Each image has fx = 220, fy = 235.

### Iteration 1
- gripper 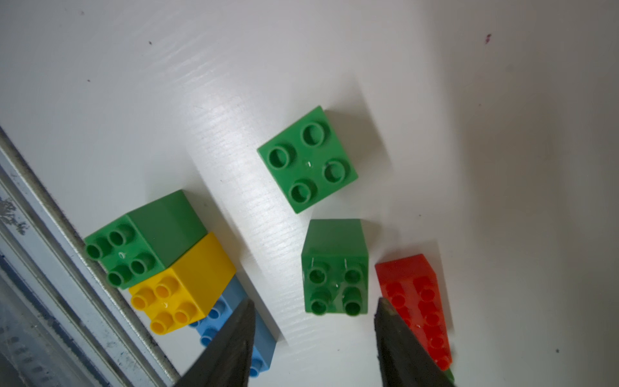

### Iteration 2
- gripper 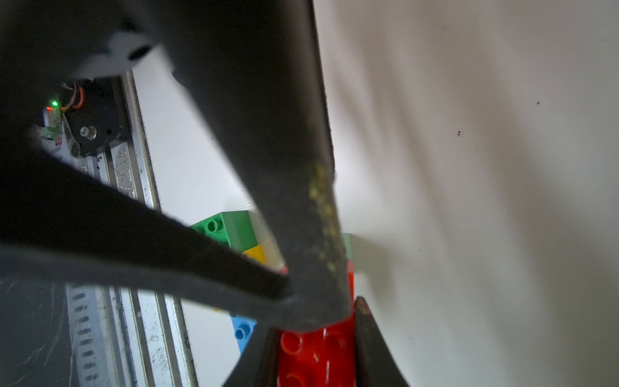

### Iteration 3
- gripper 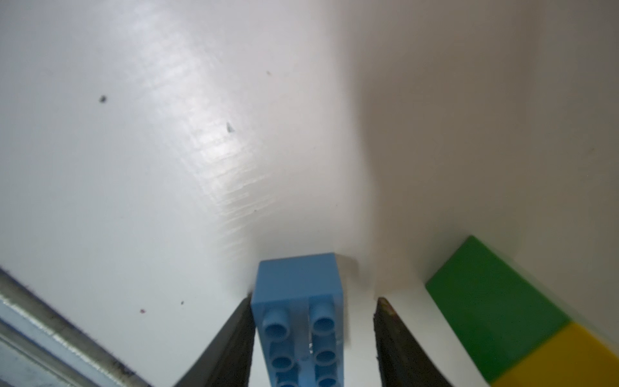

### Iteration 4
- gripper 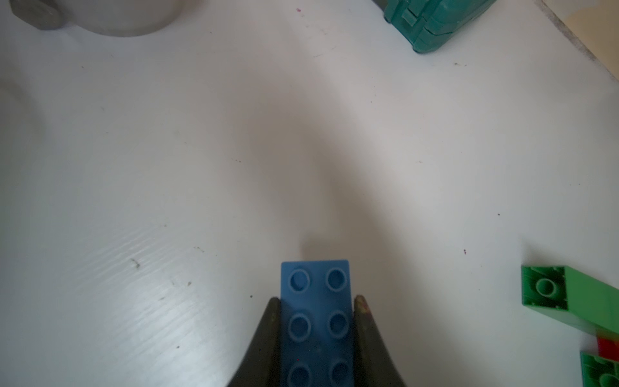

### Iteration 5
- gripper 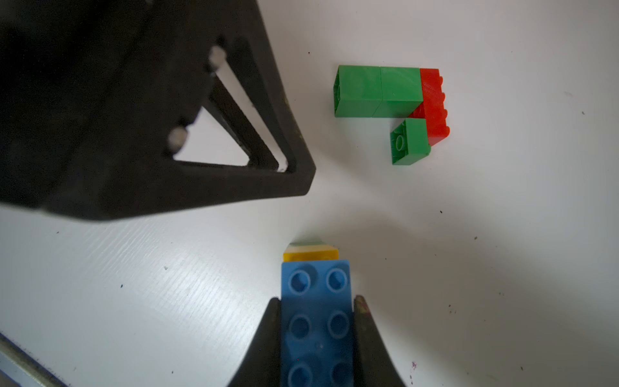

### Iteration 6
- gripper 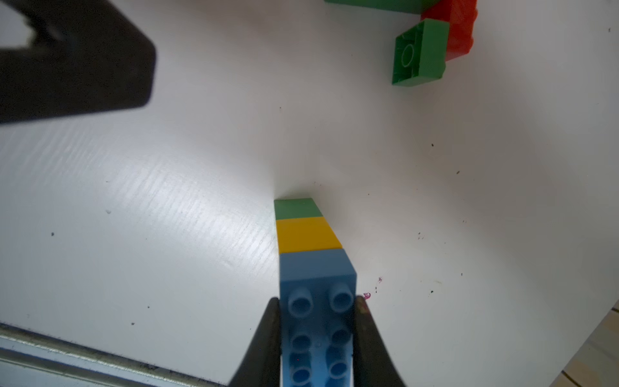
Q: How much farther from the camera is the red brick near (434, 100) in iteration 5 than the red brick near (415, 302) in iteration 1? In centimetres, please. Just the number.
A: 7.9
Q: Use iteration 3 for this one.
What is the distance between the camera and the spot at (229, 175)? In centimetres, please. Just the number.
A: 7.3
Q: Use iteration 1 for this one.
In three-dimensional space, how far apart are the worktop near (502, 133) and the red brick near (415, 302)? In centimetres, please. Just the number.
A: 10.0
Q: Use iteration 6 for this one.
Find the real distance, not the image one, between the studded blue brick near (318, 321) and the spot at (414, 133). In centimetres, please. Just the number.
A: 16.9
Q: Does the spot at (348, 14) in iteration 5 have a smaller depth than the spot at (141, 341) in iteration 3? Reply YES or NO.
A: NO
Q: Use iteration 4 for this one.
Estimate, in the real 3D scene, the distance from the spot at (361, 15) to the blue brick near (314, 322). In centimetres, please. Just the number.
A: 29.7
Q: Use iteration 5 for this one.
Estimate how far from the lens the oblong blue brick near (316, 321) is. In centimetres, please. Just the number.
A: 8.4
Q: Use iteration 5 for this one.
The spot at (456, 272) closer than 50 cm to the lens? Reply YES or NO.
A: YES
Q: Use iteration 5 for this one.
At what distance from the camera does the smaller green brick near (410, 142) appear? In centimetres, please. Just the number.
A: 19.2
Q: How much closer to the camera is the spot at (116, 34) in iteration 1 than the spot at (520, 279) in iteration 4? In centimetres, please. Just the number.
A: 7.9
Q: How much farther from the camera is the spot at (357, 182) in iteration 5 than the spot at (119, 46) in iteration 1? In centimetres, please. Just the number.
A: 10.0
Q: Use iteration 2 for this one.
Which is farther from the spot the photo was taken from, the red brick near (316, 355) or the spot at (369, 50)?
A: spot at (369, 50)
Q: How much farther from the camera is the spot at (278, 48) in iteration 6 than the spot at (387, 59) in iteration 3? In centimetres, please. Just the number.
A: 8.5
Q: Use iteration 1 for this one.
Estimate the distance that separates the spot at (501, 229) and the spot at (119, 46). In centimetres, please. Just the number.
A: 23.8
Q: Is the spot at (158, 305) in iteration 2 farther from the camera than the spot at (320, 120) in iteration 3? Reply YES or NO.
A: YES
